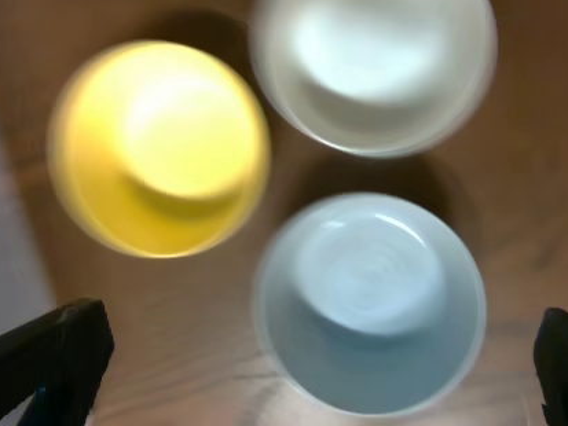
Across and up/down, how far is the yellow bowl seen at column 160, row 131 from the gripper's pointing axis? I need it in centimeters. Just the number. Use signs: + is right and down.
-10.3, 2.2

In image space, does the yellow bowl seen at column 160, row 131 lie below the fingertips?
no

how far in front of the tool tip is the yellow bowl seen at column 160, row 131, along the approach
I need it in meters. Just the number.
0.204

